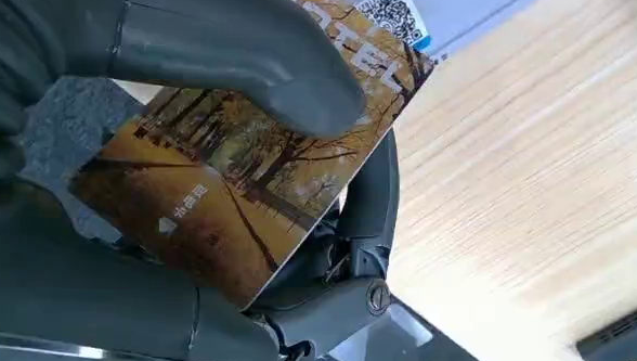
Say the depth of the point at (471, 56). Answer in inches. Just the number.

7.8

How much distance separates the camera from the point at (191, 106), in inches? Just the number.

4.9

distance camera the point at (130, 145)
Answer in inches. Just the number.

4.8

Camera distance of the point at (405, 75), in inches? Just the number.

5.0

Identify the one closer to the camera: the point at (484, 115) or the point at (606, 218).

point at (484, 115)

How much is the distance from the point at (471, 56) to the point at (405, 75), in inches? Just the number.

3.4

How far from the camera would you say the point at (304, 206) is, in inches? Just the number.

4.5

